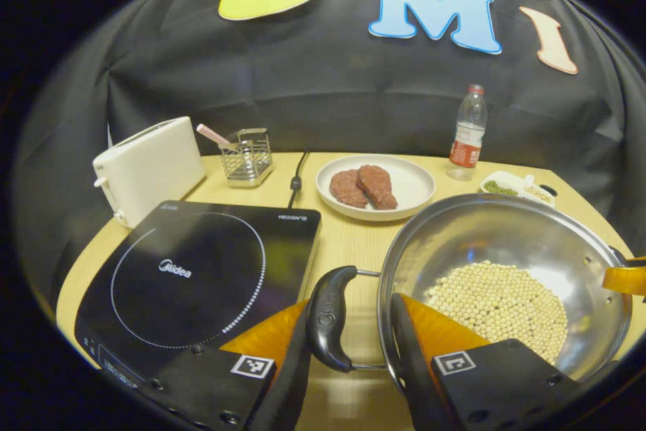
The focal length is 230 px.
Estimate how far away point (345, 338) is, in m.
0.183
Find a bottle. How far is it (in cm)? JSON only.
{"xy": [471, 114], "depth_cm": 36.0}
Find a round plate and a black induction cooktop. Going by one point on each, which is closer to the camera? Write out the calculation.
Round plate: at (411, 179), depth ≈ 42.5 cm
Black induction cooktop: at (205, 270), depth ≈ 17.8 cm
Compare the depths: 17.8 < 42.5
Closer to the camera: black induction cooktop
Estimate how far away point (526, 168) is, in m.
0.511
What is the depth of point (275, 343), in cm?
8.6
